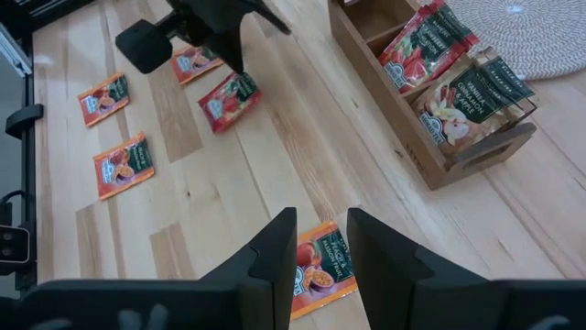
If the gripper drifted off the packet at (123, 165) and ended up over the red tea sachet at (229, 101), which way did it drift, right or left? right
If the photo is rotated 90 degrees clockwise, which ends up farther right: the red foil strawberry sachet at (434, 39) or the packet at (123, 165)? the red foil strawberry sachet
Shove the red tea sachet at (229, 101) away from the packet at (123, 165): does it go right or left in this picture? right
